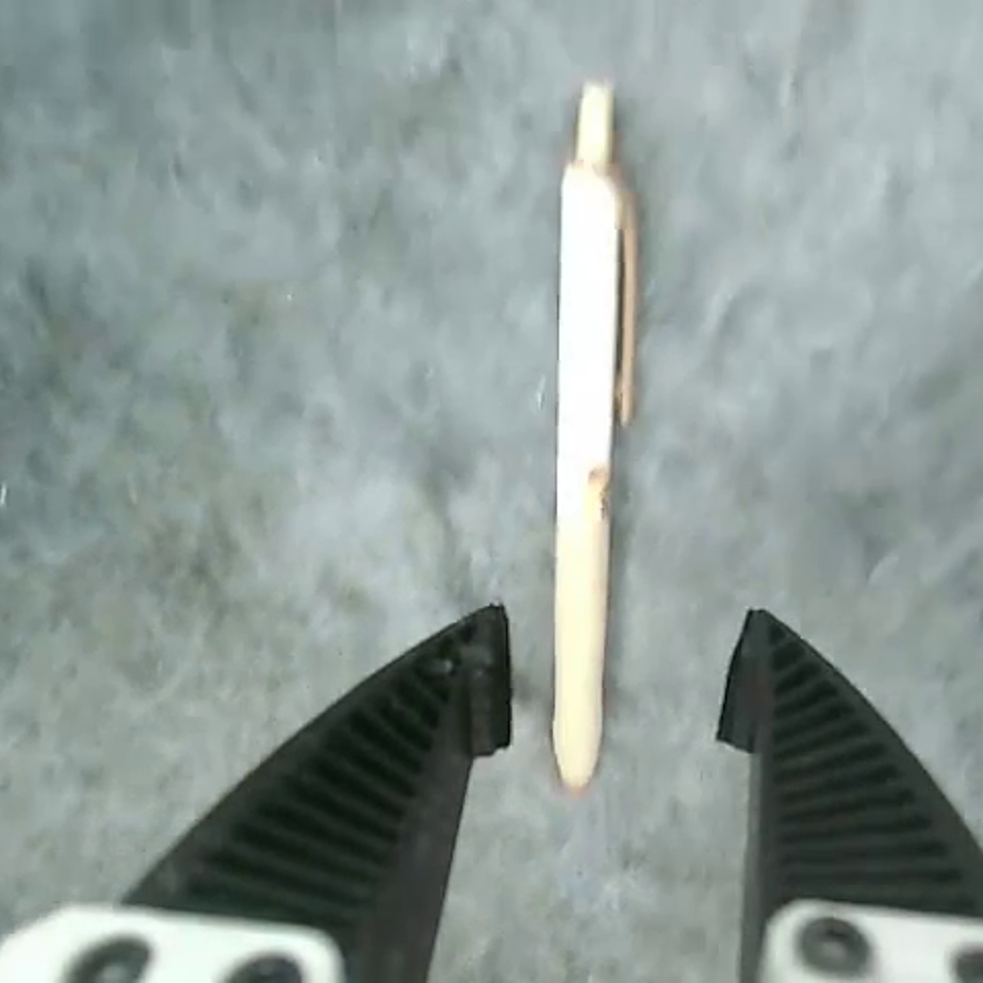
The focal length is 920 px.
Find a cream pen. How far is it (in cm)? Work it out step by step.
Position in the image: (590, 410)
Opposite edges: (589, 781), (601, 83)
Size in pixels = √((601 - 589)² + (781 - 83)²) = 698 px
True size ≈ 14.8 cm
Distance = focal length × true size / size in pixels = 920 × 14.8 / 698 = 19.5 cm
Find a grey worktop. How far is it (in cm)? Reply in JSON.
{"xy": [164, 308], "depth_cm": 17.6}
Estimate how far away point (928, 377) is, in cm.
18.6
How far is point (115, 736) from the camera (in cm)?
20.7
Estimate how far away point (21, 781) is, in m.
0.210
